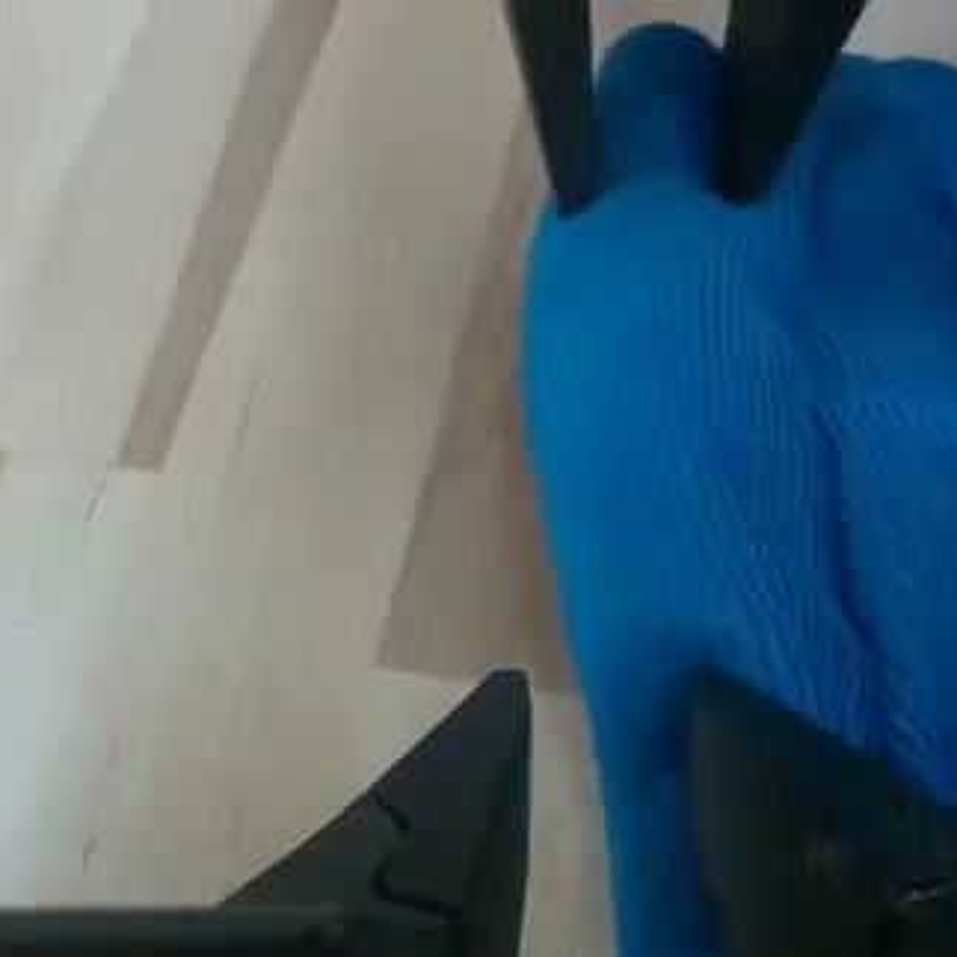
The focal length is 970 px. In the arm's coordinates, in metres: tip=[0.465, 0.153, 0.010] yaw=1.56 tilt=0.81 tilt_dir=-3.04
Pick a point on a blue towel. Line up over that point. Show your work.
Blue towel: pixel (881, 517)
Going straight down, the gripper lands at: (594, 714)
Gap right in the picture: about 0.037 m
Gap up in the picture: about 0.025 m
Picture right, in the arm's axes = (cos(yaw), sin(yaw)) = (cos(1.56), sin(1.56)) = (0.011, 1.000)
Picture up, in the arm's axes = (-sin(yaw), cos(yaw)) = (-1.000, 0.011)
Move = gap right * picture right + gap up * picture up = 0.037 * (0.011, 1.000) + 0.025 * (-1.000, 0.011) = (-0.025, 0.037) m
Goal = tip + move = (0.465, 0.153) + (-0.025, 0.037) = (0.440, 0.190) m
Length of the move = sqrt((-0.025)^2 + 0.037^2) = 0.045 m
Lined up already (within 0.02 m)? 0.045 >= 0.02, so no
